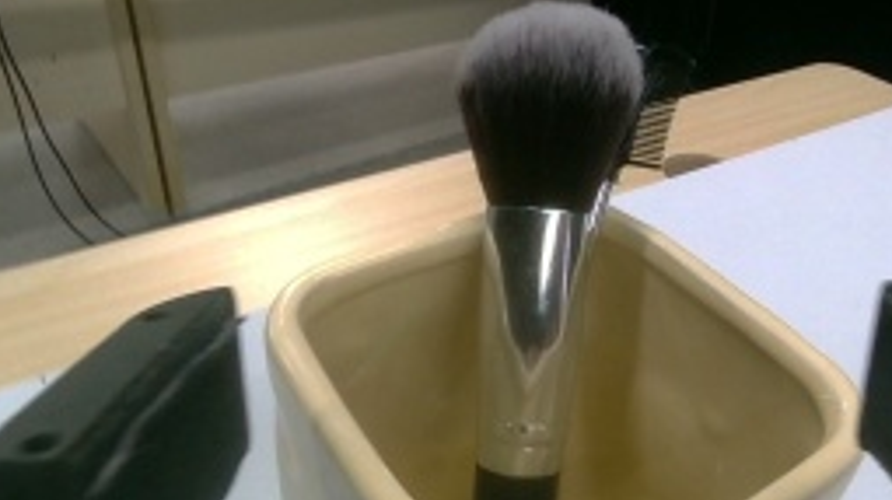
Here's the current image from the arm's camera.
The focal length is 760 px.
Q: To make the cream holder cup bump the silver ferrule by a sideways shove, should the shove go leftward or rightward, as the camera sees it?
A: Leftward
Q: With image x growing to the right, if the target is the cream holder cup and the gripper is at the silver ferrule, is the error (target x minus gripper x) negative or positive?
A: Positive
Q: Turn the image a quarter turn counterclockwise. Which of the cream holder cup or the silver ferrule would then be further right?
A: The cream holder cup
